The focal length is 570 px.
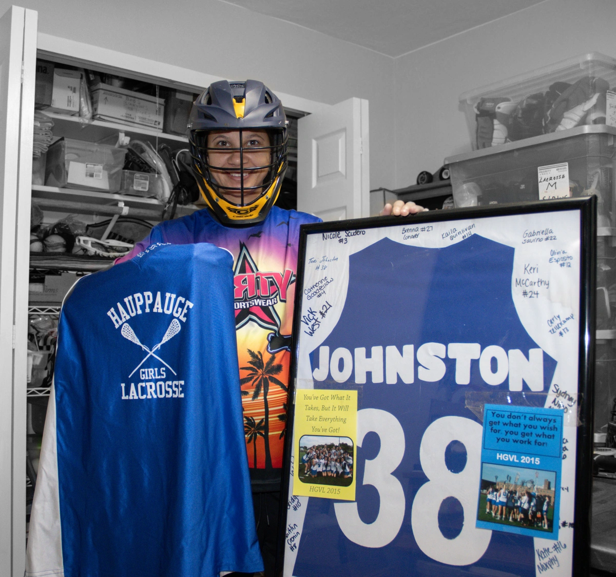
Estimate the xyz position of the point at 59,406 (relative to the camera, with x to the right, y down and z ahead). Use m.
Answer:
(-0.54, 0.25, 1.23)

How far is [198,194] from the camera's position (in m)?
3.29

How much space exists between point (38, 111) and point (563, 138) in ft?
8.24

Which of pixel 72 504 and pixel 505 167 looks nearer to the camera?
pixel 72 504

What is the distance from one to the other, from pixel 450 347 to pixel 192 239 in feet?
2.45

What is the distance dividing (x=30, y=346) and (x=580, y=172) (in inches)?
101

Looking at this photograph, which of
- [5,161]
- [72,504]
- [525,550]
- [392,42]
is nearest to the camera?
[525,550]

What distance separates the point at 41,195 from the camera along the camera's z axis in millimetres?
3020

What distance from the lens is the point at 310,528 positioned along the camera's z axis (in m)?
1.13

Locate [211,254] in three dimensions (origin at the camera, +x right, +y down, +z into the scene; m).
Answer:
(-0.19, -0.07, 1.13)

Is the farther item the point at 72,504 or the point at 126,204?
the point at 126,204

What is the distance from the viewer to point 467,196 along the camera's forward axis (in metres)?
2.51

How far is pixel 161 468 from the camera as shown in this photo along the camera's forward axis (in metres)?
1.14

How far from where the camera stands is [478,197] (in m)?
2.49

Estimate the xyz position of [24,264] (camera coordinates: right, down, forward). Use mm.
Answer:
(-1032, -88, 2068)

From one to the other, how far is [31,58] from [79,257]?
99cm

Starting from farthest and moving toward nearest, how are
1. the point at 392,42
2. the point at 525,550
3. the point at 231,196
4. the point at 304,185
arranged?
the point at 392,42 > the point at 304,185 > the point at 231,196 > the point at 525,550

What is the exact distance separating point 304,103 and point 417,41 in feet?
4.32

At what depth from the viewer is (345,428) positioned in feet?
3.72

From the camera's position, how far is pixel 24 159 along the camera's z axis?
2082 millimetres

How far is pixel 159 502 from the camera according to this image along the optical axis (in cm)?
113

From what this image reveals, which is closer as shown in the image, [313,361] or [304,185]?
[313,361]

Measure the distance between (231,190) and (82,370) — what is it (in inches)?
21.8
